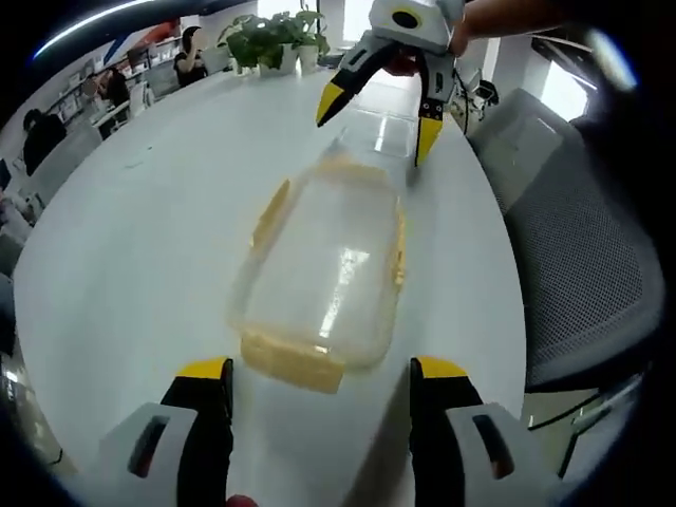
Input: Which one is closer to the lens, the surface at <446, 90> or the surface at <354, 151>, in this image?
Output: The surface at <446, 90>
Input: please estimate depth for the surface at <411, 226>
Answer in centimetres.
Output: 19.2 cm
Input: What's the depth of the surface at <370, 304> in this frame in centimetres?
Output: 14.9 cm
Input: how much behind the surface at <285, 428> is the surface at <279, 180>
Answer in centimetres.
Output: 12.0 cm
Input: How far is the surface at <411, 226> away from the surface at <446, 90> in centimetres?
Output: 14.4 cm
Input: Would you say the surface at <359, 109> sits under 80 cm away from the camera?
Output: Yes
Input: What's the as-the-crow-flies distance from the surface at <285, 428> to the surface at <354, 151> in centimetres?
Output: 28.7 cm
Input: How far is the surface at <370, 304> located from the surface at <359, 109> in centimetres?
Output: 37.8 cm
